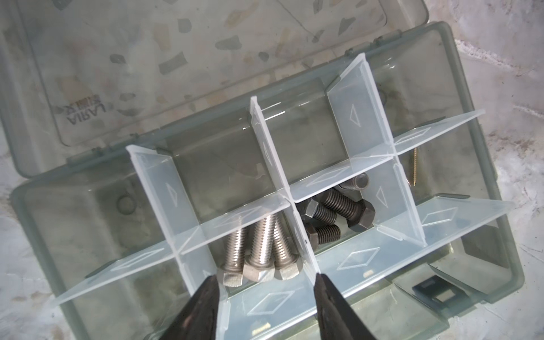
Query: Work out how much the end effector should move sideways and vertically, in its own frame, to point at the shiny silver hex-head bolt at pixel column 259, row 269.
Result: The in-plane displacement from the gripper axis to the shiny silver hex-head bolt at pixel column 259, row 269 amounts to 0.005 m left and 0.032 m down.
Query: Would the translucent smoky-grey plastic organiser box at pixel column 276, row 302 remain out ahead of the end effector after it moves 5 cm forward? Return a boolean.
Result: False
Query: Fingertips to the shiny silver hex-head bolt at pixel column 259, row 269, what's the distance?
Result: Around 0.049 m to the shiny silver hex-head bolt at pixel column 259, row 269.
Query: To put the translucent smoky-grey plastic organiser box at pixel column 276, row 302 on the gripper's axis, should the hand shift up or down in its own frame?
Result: In the gripper's own frame, pointing straight at the translucent smoky-grey plastic organiser box at pixel column 276, row 302 requires the gripper to move down.
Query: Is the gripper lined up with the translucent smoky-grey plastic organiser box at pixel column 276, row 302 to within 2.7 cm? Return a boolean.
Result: False
